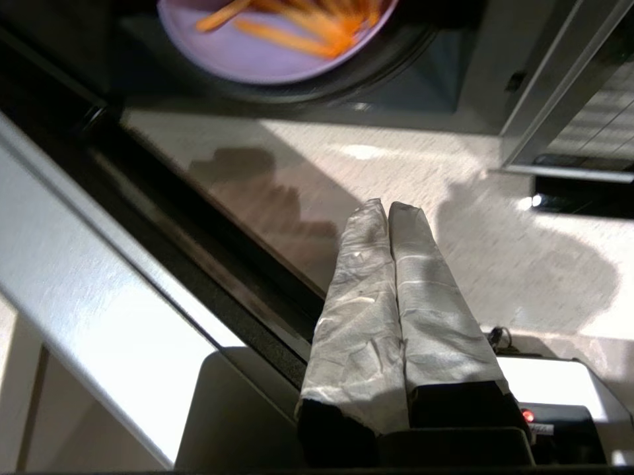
1. Camera distance of pixel x=295, y=221?
381 mm
2. Camera distance of pixel x=265, y=62?
298 mm
3. Camera distance of pixel x=189, y=114?
406 mm
4. Camera distance of pixel x=400, y=152?
371 mm
5. Camera distance of pixel x=496, y=166?
354 mm
6. Camera distance of pixel x=194, y=158?
403 mm
7. distance camera pixel x=342, y=211
373 mm
8. How far are pixel x=265, y=62 and pixel x=189, y=114 from each other?
136 mm
